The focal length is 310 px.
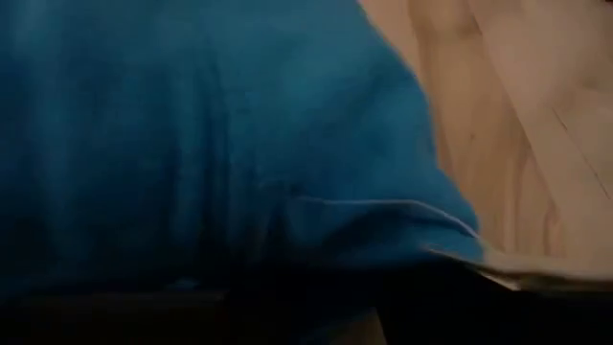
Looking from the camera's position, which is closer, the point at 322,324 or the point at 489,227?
the point at 322,324

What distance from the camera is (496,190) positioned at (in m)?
0.14

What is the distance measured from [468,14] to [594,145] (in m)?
0.13

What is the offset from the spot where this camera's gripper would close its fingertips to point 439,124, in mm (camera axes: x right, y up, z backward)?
(58, 46, -52)

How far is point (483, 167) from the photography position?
5.88 inches

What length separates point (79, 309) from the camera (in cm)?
3.6

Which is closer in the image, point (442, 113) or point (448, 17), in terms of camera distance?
point (442, 113)

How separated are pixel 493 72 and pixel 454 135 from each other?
7.1 cm

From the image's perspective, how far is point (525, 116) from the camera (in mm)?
175

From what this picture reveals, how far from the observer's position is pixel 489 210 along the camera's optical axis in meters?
0.14

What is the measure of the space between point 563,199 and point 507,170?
0.091 ft

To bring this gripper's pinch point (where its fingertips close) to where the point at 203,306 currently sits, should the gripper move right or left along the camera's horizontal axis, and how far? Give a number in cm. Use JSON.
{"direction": "left", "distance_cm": 2.2}

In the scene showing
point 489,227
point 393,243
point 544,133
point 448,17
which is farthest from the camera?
point 448,17

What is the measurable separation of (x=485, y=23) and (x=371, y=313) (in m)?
0.23

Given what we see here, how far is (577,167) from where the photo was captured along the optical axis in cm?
15.7

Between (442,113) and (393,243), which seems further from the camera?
(442,113)

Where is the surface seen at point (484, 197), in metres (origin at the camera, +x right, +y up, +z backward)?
(0.079, -0.010, -0.139)

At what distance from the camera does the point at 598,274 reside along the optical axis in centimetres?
12.5

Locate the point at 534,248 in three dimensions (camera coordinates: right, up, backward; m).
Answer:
(0.094, -0.030, -0.128)

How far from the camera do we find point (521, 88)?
0.619 feet

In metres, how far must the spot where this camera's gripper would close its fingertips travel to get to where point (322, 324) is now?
0.03

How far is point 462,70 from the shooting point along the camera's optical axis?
0.19 meters

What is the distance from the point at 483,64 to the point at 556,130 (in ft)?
0.20

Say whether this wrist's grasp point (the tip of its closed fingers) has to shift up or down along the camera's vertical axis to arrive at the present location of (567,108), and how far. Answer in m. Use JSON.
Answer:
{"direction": "up", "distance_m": 0.059}

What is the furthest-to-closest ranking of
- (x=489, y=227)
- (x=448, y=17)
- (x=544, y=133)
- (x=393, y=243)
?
(x=448, y=17) → (x=544, y=133) → (x=489, y=227) → (x=393, y=243)

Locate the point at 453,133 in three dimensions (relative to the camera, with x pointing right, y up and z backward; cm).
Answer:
(7.5, 2.2, -15.9)
